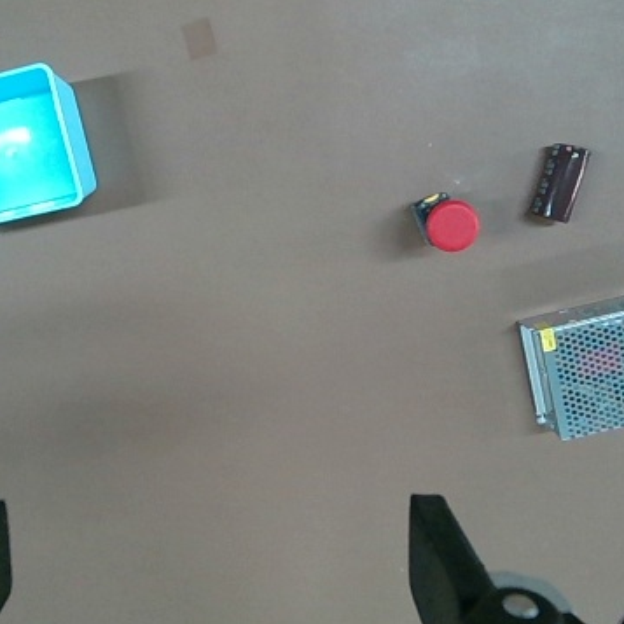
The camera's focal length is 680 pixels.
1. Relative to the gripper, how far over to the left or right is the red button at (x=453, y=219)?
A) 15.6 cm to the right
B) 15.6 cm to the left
A) 15.6 cm to the right
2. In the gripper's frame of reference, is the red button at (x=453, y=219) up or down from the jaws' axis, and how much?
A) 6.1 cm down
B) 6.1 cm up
B) 6.1 cm up
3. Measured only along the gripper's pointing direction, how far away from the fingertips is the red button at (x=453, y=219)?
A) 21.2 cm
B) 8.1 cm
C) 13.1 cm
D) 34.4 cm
D) 34.4 cm
